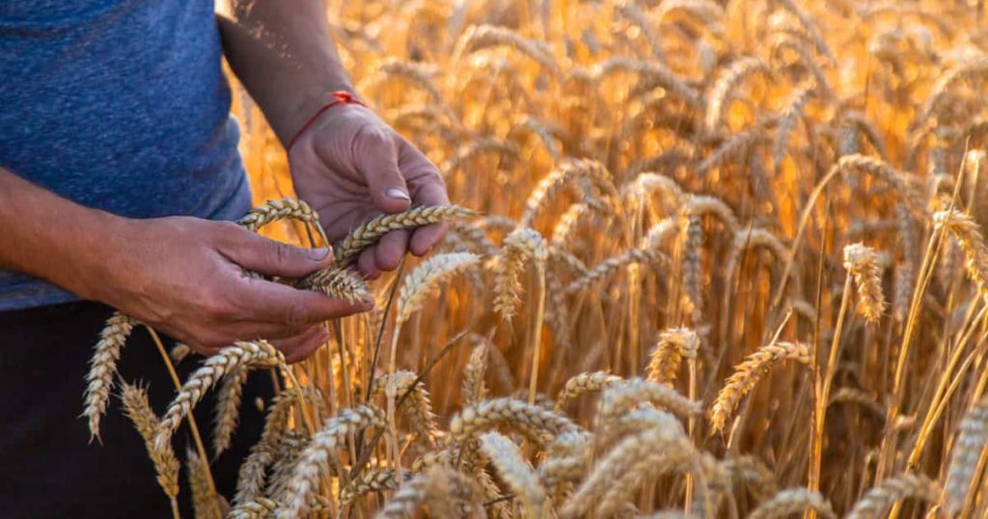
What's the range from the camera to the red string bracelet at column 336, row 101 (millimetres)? 1107 mm
